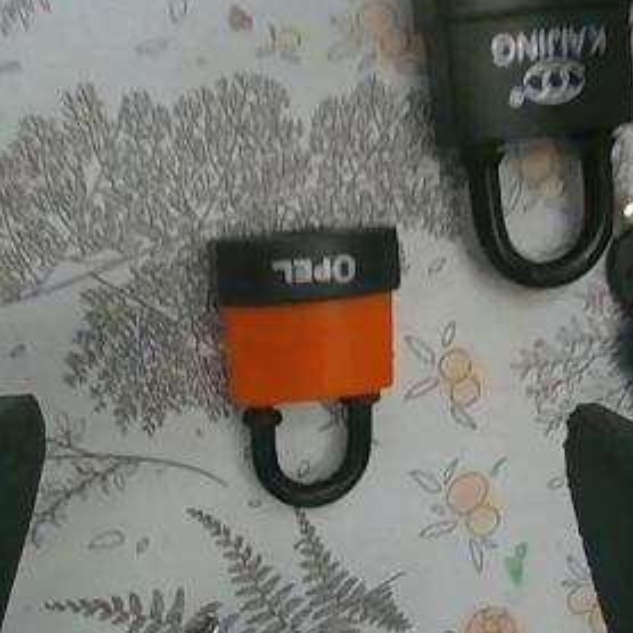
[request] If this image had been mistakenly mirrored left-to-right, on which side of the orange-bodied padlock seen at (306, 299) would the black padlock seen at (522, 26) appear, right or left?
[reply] left
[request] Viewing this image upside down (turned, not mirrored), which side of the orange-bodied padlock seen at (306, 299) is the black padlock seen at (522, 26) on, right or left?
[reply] left
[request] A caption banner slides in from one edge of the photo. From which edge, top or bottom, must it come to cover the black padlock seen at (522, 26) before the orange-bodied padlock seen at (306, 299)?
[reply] top
